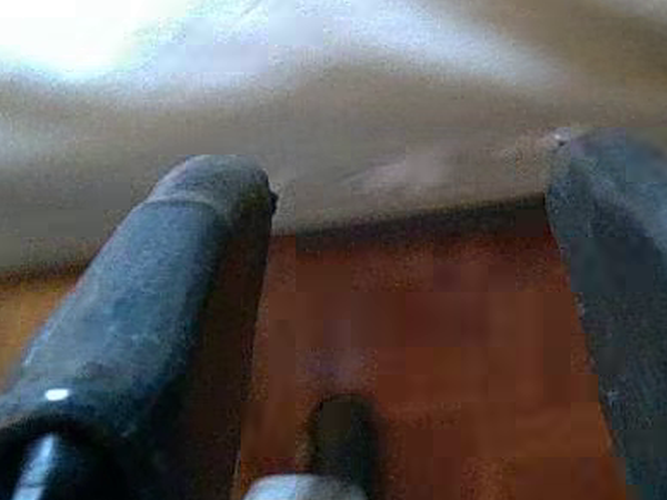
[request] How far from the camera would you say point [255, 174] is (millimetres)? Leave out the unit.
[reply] 89
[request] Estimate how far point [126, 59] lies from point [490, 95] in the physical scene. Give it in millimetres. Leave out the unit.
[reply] 131
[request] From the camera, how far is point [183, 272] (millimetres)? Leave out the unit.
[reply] 66
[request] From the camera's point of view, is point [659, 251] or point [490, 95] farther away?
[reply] point [490, 95]
